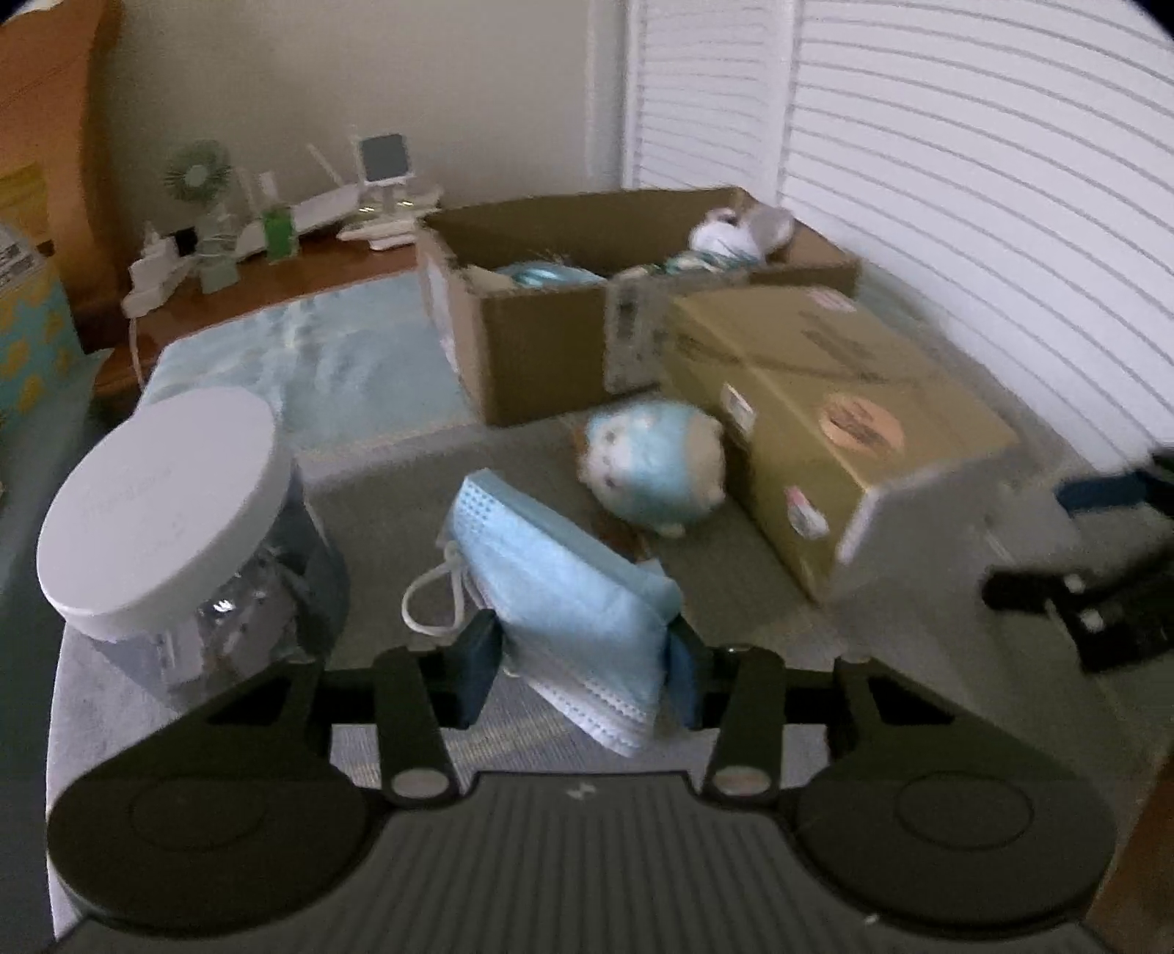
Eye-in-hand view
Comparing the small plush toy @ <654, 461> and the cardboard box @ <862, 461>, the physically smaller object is the small plush toy.
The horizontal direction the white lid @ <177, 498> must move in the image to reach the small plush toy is right.
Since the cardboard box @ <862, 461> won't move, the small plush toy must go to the right in the image to meet it.
